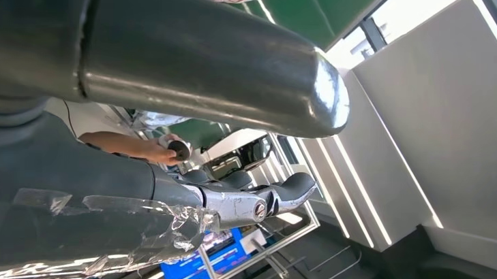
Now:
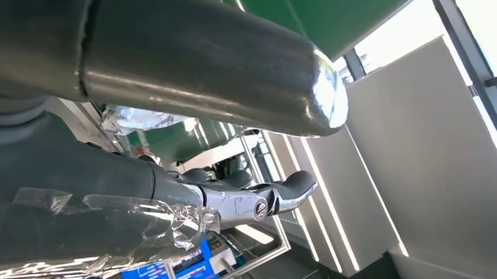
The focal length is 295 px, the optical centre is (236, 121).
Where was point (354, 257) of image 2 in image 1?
[385, 232]
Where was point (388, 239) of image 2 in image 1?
[420, 212]
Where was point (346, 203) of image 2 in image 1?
[374, 178]
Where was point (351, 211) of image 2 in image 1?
[380, 186]
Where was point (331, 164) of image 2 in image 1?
[356, 140]
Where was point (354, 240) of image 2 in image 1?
[384, 215]
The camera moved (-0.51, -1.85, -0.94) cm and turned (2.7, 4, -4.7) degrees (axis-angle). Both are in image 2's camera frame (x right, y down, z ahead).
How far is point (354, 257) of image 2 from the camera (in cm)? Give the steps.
Match in image 1: (385, 232)
Lens distortion: small
Corrected for the turn = (385, 232) rotated by (-2.7, -4, 4.7) degrees = (353, 255)
Parallax in y = 255 - 257 = -2 px, too small to triangulate
Depth by eye: about 229.8 cm
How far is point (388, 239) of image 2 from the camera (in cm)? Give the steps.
Match in image 1: (420, 212)
Lens distortion: small
Corrected for the turn = (420, 212) rotated by (-2.7, -4, 4.7) degrees = (387, 237)
Parallax in y = 237 - 239 = -2 px, too small to triangulate
Depth by eye: about 230.5 cm
